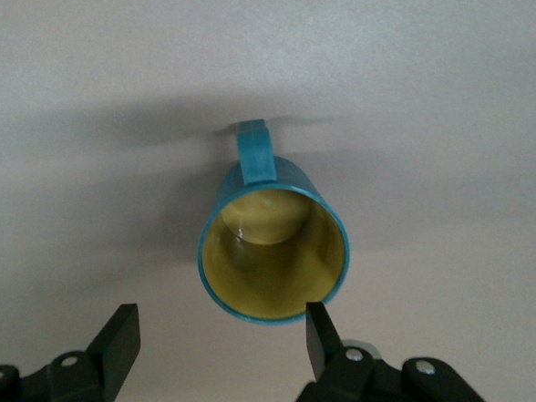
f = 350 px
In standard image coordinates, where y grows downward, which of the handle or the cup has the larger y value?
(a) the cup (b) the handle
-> a
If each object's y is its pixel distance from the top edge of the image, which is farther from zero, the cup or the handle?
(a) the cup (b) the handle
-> a
